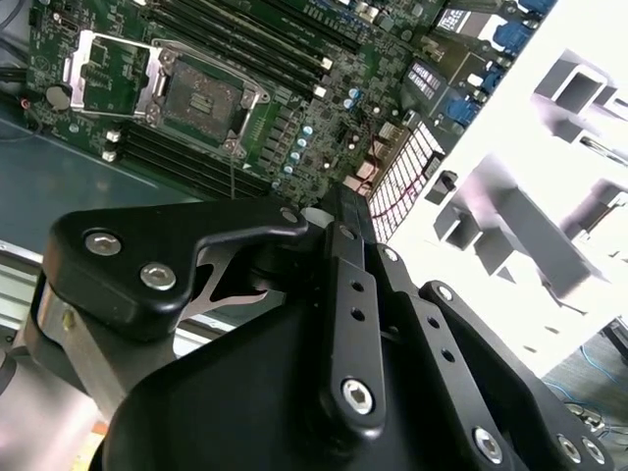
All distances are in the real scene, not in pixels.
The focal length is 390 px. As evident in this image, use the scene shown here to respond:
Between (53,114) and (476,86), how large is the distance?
0.349 metres

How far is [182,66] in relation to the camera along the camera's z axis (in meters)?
0.316

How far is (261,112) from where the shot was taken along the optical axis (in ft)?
1.101

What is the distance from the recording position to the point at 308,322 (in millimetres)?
84

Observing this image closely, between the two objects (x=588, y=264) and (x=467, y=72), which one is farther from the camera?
(x=588, y=264)

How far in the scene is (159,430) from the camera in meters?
0.052

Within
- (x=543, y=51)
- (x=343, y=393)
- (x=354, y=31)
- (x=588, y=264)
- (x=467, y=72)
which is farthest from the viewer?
(x=354, y=31)

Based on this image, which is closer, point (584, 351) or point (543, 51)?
point (543, 51)

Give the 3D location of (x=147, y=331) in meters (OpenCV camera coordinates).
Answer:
(-0.030, 0.018, 0.070)

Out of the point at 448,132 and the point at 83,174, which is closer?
the point at 448,132

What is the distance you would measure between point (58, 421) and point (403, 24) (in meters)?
0.486

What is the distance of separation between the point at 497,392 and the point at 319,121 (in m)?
0.284

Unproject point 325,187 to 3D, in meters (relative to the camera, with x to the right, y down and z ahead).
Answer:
(0.012, -0.043, 0.372)

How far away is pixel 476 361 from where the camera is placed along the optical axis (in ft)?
0.325

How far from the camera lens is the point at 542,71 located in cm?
17.3

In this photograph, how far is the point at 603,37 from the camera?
0.309m

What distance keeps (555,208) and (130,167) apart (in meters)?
0.420

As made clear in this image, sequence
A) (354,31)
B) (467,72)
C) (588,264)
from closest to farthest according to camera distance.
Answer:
(467,72), (588,264), (354,31)

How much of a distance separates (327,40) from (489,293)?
1.102ft

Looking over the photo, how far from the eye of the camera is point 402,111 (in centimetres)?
32.5

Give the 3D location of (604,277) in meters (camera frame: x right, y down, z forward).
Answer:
(0.206, 0.031, 0.271)

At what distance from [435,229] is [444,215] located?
16 millimetres

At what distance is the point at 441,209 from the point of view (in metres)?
0.213
